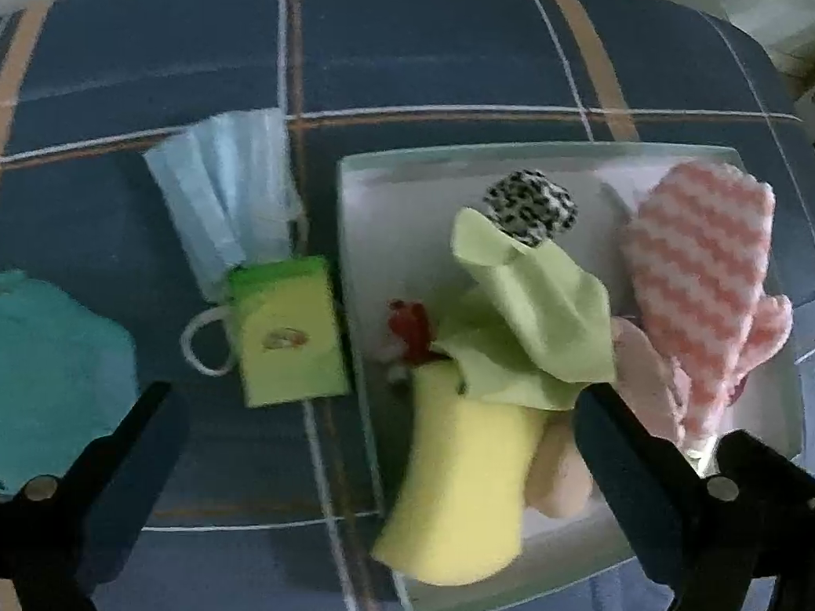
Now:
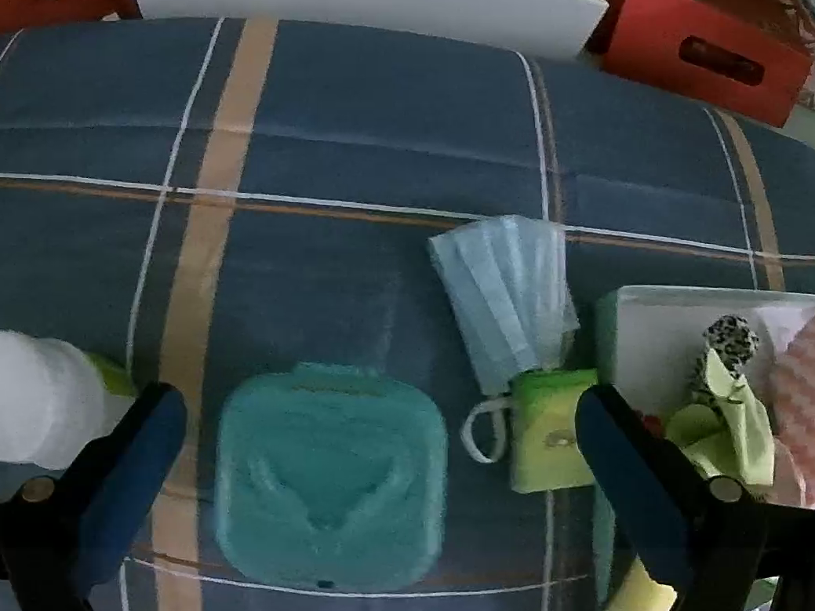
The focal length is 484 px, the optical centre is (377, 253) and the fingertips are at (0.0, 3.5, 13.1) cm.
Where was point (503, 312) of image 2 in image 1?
[206, 209]
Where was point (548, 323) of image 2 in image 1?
[266, 213]
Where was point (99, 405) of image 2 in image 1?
out of view
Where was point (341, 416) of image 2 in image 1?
out of view
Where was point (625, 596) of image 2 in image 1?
[394, 534]
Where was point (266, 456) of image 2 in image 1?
out of view
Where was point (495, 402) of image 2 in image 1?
[222, 309]
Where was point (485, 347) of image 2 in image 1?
[196, 249]
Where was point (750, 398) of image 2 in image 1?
[557, 268]
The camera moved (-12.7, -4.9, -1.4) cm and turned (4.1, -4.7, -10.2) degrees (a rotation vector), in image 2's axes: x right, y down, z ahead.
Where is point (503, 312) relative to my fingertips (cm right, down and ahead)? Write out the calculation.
In image 1: (206, 209)
Lens distortion: small
Corrected for the turn = (206, 209) rotated by (-4.1, 4.7, 10.2) degrees = (257, 219)
Parallax in x = 257 − 503 = -246 px
Pixels from centre = 257 − 377 = -120 px
Depth = (focal length × move right − pixels from centre × move ahead) ÷ parallax = (484 × (-12.7) − (-120) × (-1.4)) ÷ (-246) = (-6146.8 − 168) ÷ (-246) = -6314.8 ÷ (-246) = 25.7 cm
Right of the camera = (x − centre x) × depth ÷ focal length = (503 − 377) × 25.7 ÷ 484 = 6.7 cm
Down from the camera = (y − centre y) × depth ÷ focal length = (312 − 253) × 25.7 ÷ 484 = 3.1 cm
Offset = (right, down, depth) − fingertips = (6.7, 3.1, 25.7) − (0.0, 3.5, 13.1) = (6.7, -0.4, 12.6) cm
Is that point where the fingertips would close? no
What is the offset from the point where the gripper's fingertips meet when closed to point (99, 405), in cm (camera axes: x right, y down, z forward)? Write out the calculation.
In image 1: out of view, so can't triangulate
Estimated depth ≈ 17.6 cm
Right of the camera ≈ -12.0 cm
Down from the camera ≈ 6.5 cm
Offset = (right, down, depth) − fingertips = (-12.0, 6.5, 17.6) − (0.0, 3.5, 13.1) = (-12.0, 3.0, 4.5) cm
Is that point where the fingertips would close? no
